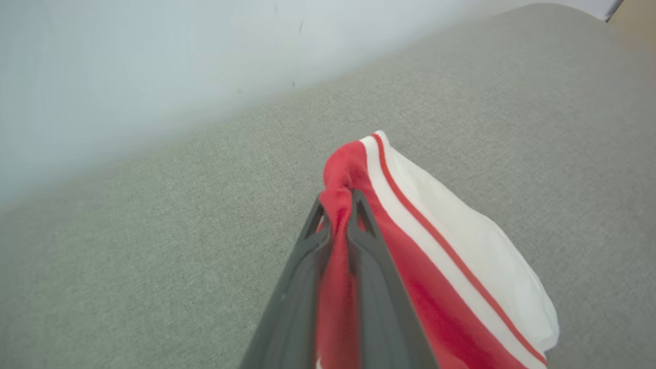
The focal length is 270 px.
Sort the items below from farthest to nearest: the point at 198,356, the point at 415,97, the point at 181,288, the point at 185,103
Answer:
the point at 185,103 → the point at 415,97 → the point at 181,288 → the point at 198,356

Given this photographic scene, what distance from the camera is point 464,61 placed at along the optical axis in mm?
335

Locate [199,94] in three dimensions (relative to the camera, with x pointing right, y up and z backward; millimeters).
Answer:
(-188, 132, -395)

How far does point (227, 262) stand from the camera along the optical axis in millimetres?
200

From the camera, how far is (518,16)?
1.345 feet

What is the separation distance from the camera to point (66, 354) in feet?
0.56

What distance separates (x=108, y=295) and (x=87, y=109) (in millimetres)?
267

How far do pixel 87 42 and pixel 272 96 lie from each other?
242mm

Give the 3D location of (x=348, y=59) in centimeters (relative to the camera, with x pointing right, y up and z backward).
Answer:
(3.8, 22.6, -48.4)

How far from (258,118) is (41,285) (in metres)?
0.23

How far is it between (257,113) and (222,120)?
17.5 centimetres

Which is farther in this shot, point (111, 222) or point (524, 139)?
point (524, 139)

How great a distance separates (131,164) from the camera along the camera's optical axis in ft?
0.88

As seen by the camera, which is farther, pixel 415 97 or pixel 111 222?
pixel 415 97

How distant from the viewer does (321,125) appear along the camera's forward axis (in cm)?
28.0

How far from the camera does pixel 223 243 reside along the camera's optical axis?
0.21m

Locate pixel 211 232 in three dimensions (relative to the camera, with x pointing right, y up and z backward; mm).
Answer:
(-93, -39, -214)

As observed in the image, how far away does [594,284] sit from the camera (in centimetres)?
18.5

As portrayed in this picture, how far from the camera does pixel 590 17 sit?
1.351 ft

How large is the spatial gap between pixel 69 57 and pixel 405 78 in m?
0.38

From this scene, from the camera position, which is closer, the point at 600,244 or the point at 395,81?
the point at 600,244

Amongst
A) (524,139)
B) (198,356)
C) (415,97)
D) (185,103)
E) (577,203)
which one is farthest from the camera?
(185,103)

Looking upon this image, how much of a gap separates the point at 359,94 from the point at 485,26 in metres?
0.26
